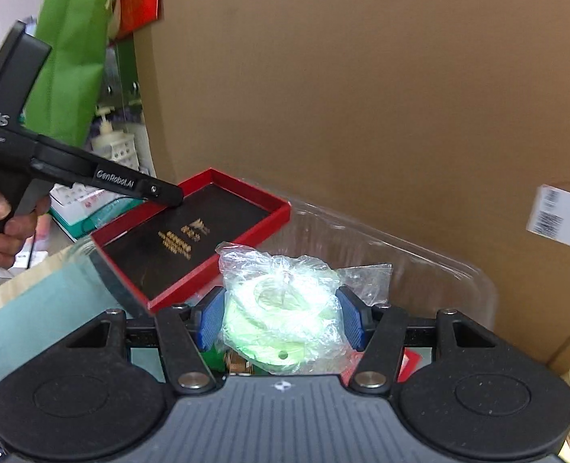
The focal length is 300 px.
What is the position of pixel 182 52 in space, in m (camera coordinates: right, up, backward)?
(-0.134, 0.232, -0.325)

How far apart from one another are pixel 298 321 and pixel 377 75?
0.19 metres

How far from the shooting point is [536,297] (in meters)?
0.19

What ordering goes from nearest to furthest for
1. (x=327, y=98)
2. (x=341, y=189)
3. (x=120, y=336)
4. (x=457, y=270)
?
(x=120, y=336), (x=457, y=270), (x=327, y=98), (x=341, y=189)

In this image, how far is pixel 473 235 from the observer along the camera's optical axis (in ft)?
0.69

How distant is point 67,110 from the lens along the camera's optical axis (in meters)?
0.36

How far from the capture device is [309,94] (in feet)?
0.81

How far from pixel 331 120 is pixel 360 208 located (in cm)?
8.5

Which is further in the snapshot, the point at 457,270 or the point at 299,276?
the point at 457,270

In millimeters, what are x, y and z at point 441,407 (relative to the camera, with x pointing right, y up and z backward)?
(30, -34, -45)

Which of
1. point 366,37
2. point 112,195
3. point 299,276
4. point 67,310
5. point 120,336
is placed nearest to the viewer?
point 120,336

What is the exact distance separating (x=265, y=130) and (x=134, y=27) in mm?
325

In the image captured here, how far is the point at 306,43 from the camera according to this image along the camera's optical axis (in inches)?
8.78

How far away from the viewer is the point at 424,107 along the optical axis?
7.52 inches

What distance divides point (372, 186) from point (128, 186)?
0.20 metres

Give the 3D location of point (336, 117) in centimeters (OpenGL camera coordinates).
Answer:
(4.5, 9.8, -24.3)

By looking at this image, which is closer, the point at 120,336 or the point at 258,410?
the point at 258,410

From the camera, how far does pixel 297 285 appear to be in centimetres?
13.8

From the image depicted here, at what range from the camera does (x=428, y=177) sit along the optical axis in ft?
0.70

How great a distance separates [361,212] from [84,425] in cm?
26.4

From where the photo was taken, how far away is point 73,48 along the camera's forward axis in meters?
0.32

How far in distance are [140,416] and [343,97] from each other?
248 millimetres

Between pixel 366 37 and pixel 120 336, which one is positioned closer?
pixel 120 336
